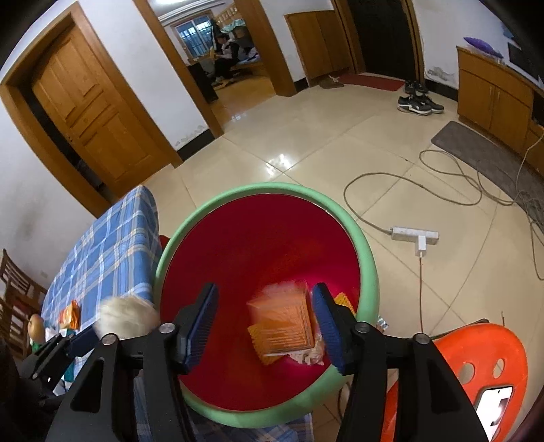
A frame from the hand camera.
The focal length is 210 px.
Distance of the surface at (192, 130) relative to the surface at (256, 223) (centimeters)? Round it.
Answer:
roughly 169 cm
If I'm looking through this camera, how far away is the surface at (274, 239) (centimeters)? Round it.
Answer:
roughly 28 cm
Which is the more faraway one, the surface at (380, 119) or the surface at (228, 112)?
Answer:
the surface at (228, 112)
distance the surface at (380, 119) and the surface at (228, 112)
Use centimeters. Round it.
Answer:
roughly 169 cm
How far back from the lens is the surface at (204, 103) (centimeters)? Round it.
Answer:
roughly 147 cm
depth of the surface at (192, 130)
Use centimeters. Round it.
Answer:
roughly 158 cm
